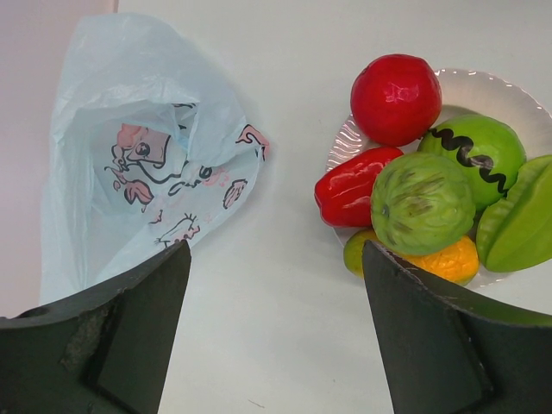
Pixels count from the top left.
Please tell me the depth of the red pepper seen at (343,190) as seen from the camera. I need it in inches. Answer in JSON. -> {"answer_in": 11.6}
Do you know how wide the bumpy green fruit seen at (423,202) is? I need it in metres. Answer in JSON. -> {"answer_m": 0.066}
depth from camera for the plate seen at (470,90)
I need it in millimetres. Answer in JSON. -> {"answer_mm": 301}
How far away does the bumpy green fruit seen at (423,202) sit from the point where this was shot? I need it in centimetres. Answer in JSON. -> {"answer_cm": 21.0}
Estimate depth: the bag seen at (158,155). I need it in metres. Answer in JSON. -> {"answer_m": 0.519}
